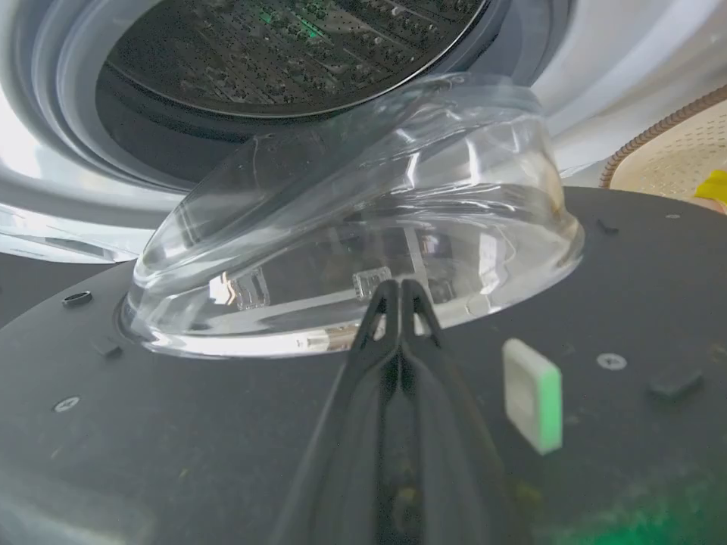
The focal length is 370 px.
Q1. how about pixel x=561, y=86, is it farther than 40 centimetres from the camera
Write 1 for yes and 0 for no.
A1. 0

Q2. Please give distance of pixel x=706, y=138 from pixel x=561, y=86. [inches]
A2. They're about 9 inches apart.

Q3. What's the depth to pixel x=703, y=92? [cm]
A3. Around 29 centimetres.

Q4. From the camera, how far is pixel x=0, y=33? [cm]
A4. Maybe 14 centimetres.

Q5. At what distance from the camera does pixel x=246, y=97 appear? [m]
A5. Depth: 0.42 metres.

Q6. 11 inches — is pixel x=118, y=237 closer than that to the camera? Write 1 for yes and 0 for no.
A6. 0

